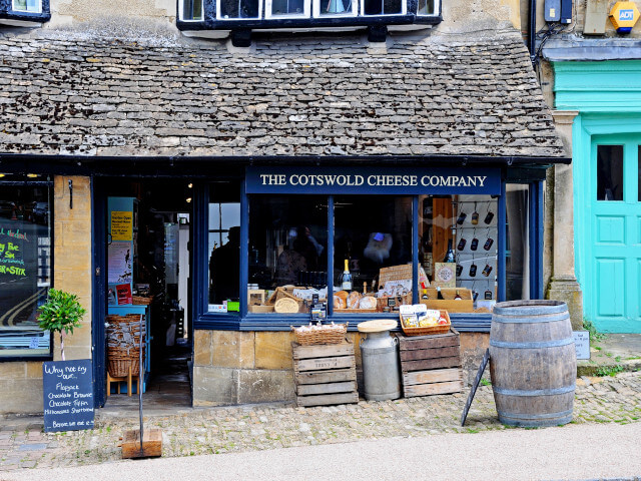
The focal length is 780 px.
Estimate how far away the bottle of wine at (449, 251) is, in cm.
964.1
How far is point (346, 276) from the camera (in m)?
9.47
